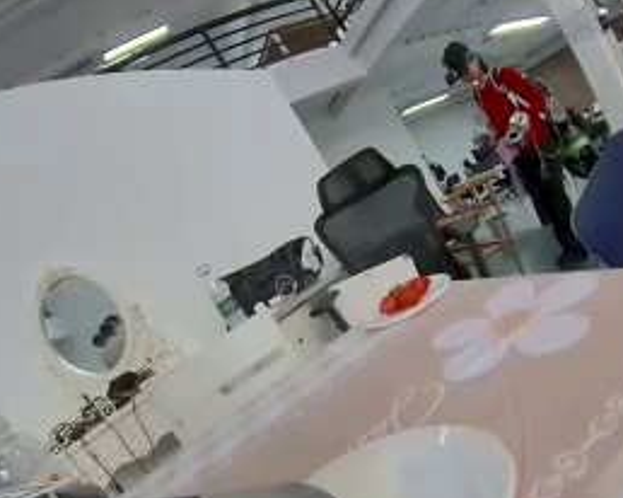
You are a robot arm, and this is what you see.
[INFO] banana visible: No.
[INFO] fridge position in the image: No fridge in this image.
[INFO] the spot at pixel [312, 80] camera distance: 393 centimeters.
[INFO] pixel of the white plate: [421, 475]
